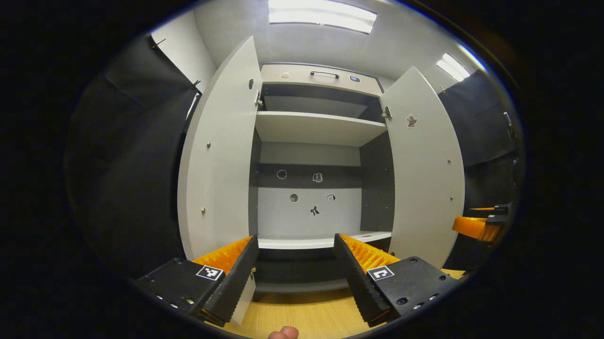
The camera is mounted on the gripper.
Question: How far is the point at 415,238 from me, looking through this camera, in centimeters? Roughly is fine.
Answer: 28

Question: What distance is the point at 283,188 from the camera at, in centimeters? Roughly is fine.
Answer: 62

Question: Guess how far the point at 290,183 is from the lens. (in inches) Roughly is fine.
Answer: 25

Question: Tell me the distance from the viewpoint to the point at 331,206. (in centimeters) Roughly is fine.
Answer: 64

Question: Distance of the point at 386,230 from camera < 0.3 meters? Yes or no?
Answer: No

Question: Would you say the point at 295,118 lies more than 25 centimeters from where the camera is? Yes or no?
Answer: Yes

